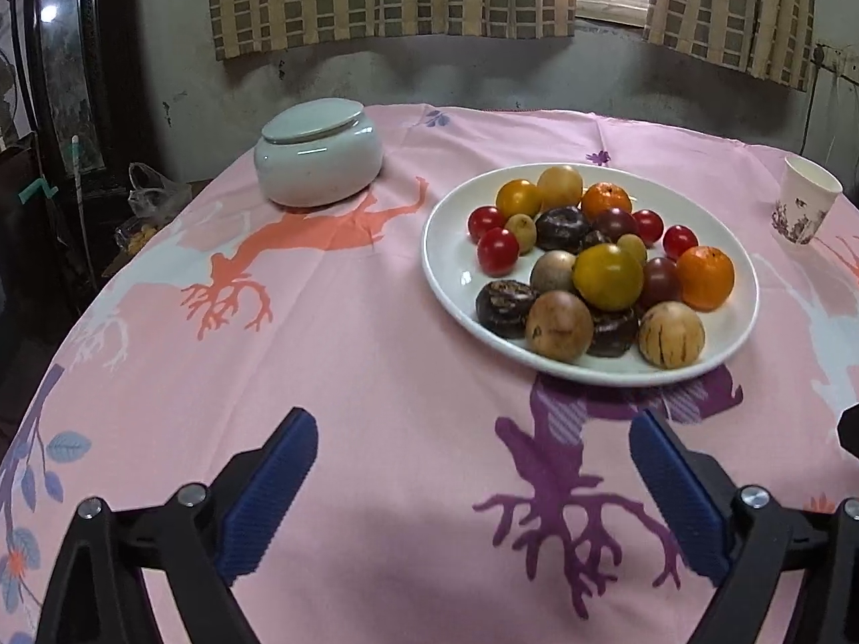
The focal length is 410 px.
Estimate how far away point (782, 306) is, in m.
0.28
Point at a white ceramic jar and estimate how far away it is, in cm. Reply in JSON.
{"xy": [318, 154], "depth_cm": 34.6}
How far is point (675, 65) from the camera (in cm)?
82.0
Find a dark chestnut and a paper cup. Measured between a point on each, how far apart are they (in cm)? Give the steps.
Dark chestnut: at (562, 226), depth ≈ 30.5 cm
Paper cup: at (811, 190), depth ≈ 28.3 cm
Gap across the image ≈ 26.0 cm
Depth gap = 30.5 − 28.3 = 2.2 cm
Straight-line distance = √(gap across the image² + depth gap²) = √(26.0² + 2.2²) = 26.1 cm
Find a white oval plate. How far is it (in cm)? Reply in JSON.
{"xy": [447, 250], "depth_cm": 30.2}
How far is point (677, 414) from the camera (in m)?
0.21
